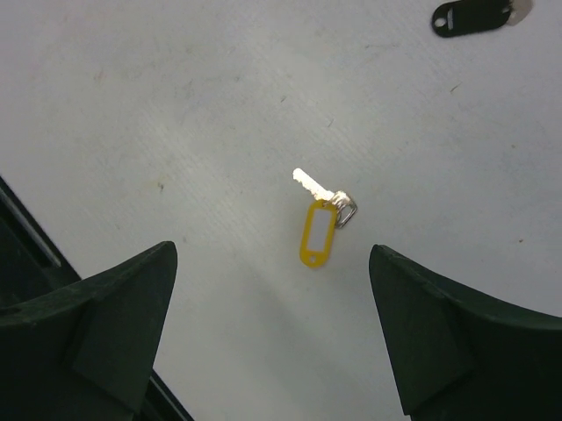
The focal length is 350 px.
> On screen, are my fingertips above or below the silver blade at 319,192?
below
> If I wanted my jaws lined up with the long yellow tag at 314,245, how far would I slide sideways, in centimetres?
right: 2.8
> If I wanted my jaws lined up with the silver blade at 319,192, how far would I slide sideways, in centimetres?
right: 3.2
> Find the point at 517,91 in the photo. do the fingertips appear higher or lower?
lower
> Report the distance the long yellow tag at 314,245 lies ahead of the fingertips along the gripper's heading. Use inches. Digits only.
2.2
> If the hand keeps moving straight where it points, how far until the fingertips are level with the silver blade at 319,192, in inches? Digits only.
3.5
